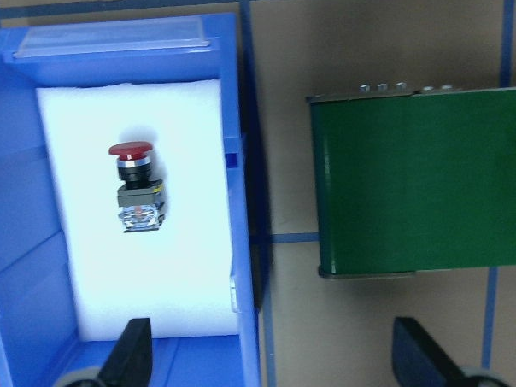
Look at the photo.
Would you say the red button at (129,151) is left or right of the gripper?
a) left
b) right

a

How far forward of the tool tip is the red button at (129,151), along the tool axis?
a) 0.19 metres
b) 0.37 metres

a

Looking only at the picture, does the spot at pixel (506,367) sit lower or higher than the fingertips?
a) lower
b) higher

a

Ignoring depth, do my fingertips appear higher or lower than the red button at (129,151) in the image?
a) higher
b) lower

b

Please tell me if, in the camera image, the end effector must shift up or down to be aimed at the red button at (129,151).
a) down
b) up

b

